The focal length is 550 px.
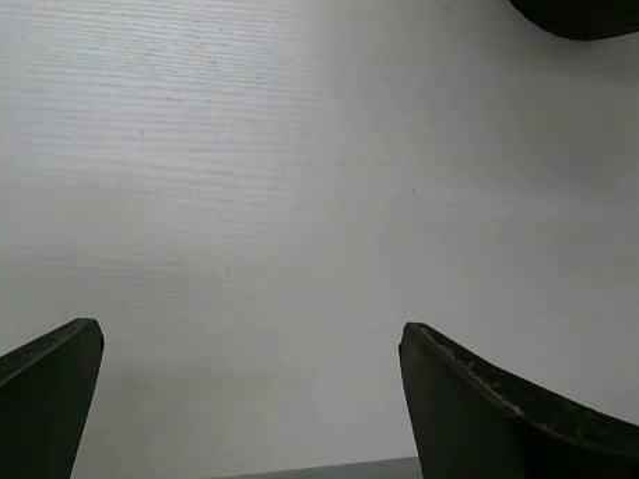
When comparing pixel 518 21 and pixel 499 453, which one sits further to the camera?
pixel 518 21

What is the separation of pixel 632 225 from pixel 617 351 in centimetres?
9.8

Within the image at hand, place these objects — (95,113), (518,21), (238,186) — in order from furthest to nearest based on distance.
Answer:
(518,21), (238,186), (95,113)

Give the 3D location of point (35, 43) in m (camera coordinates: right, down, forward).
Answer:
(-0.147, -0.102, 0.276)

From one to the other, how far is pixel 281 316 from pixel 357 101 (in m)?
0.140

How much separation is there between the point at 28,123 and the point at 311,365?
216 millimetres

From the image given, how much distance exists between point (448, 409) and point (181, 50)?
259 millimetres

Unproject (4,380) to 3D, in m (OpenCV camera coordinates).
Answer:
(-0.057, 0.026, 0.093)

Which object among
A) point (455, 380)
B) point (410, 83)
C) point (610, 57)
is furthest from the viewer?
point (610, 57)

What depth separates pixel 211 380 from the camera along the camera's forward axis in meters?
0.325

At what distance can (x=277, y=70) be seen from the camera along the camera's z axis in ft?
1.068

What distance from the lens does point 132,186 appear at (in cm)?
29.9

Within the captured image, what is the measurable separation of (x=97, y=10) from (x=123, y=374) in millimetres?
201

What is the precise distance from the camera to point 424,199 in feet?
1.210

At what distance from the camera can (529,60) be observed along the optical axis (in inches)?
15.36

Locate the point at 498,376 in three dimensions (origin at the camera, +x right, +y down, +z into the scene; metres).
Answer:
(0.033, 0.026, 0.104)

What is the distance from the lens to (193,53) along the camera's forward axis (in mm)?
307

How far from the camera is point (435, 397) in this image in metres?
0.120

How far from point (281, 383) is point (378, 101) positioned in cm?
18.7

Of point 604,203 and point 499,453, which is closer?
point 499,453

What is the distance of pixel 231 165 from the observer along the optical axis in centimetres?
32.0

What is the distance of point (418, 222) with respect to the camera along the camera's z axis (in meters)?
0.369

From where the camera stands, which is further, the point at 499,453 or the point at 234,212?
the point at 234,212
